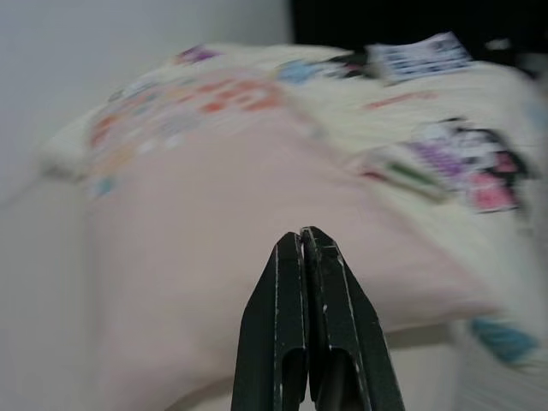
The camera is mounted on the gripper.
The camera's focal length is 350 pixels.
the surface at [128, 253] ↔ the surface at [300, 167] distance: 0.208 metres
depth at the surface at [300, 167]: 0.407 metres
the surface at [42, 171] z distance from camera: 0.803 metres
nearer to lens (the surface at [128, 253] / the surface at [270, 71]): the surface at [128, 253]
range the surface at [135, 12] to the surface at [270, 71]: 0.360 metres
the surface at [478, 66] or the surface at [163, 146] farther away: the surface at [478, 66]
measured depth of the surface at [135, 12]: 0.863 metres
